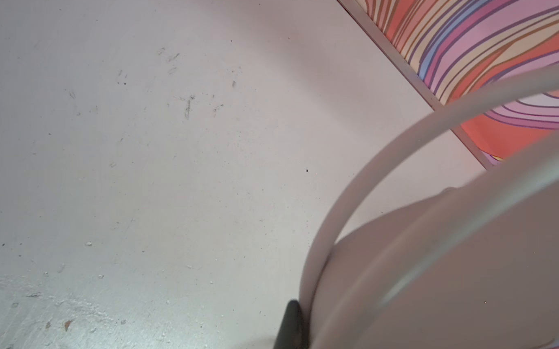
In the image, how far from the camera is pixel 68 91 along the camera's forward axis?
235mm

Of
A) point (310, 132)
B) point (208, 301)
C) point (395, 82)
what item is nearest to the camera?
point (208, 301)

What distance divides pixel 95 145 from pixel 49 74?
5.8cm

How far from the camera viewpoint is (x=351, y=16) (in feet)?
1.166

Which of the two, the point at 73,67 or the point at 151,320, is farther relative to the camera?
the point at 151,320

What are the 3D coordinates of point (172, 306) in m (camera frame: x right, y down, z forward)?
(-0.104, 0.121, 0.288)

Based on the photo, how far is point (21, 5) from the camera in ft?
0.715

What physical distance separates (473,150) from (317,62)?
1.359 ft

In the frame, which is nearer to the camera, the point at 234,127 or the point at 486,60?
the point at 234,127

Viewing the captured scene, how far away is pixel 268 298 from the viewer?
33.5cm

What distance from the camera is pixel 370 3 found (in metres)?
0.366

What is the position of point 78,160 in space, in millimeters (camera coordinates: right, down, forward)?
(-164, -11, 243)

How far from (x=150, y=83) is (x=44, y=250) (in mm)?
152

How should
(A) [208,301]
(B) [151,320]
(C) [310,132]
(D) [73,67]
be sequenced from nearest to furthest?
(D) [73,67] < (B) [151,320] < (A) [208,301] < (C) [310,132]

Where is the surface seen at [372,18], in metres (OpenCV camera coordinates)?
(0.139, -0.217, 0.385)

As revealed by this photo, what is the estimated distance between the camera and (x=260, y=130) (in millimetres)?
309

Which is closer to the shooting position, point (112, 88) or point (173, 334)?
point (112, 88)

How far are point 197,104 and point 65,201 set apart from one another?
13.1cm

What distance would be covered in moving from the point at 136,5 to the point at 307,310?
274 mm

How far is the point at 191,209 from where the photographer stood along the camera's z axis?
286mm

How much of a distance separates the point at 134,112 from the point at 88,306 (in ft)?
0.528

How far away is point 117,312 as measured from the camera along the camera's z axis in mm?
268

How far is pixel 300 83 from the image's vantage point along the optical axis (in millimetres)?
326
